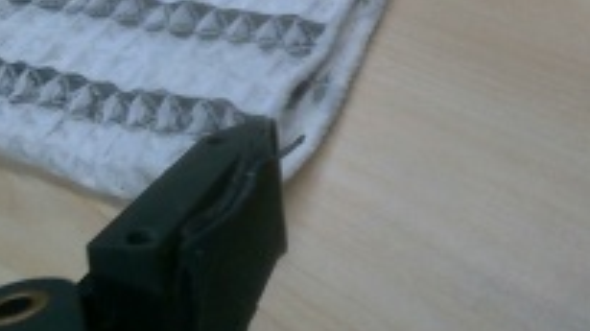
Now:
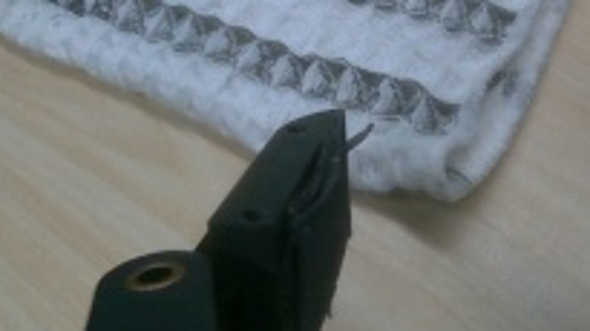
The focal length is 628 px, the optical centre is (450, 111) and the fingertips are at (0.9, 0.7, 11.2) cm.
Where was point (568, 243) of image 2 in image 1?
[380, 234]
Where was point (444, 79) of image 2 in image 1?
[253, 93]
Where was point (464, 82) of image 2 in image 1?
[272, 93]
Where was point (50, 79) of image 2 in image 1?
out of view
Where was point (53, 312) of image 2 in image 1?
out of view
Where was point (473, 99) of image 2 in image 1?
[278, 108]
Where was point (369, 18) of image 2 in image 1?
[193, 49]
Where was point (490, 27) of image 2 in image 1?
[303, 40]
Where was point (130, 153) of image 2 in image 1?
out of view
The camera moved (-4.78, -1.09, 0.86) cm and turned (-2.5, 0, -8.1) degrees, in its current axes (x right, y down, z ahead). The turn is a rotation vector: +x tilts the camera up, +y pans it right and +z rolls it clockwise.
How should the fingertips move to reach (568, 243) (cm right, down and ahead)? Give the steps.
In image 1: (380, 234)
Lens distortion: small
Corrected for the turn = (380, 234) rotated by (2.5, 0, 8.1) degrees = (366, 195)
Disparity in x = 366 - 568 = -202 px
Pixels from centre = 366 - 450 = -84 px
Depth = (focal length × move right - pixels from centre × move ahead) / disparity = (628 × (-4.78) - (-84) × 0.86) / (-202) = (-3001.84 - (-72.24)) / (-202) = -2929.6 / (-202) = 14.5 cm
Right of the camera = (x - centre x) × depth / focal length = (568 - 450) × 14.5 / 628 = 2.7 cm
Down from the camera = (y - centre y) × depth / focal length = (243 - 111) × 14.5 / 628 = 3.0 cm
From the fingertips = (right, down, depth) - fingertips = (2.7, 3.0, 14.5) - (0.9, 0.7, 11.2) = (1.8, 2.3, 3.3) cm
Between the fingers? no
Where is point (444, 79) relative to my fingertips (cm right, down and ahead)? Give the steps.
In image 1: (253, 93)
Lens distortion: small
Corrected for the turn = (253, 93) rotated by (2.5, 0, 8.1) degrees = (259, 38)
Disparity in x = 259 - 444 = -185 px
Pixels from centre = 259 - 450 = -191 px
Depth = (focal length × move right - pixels from centre × move ahead) / disparity = (628 × (-4.78) - (-191) × 0.86) / (-185) = (-3001.84 - (-164.26)) / (-185) = -2837.58 / (-185) = 15.3 cm
Right of the camera = (x - centre x) × depth / focal length = (444 - 450) × 15.3 / 628 = -0.1 cm
Down from the camera = (y - centre y) × depth / focal length = (79 - 111) × 15.3 / 628 = -0.8 cm
From the fingertips = (right, down, depth) - fingertips = (-0.1, -0.8, 15.3) - (0.9, 0.7, 11.2) = (-1.0, -1.5, 4.1) cm
Between the fingers? no
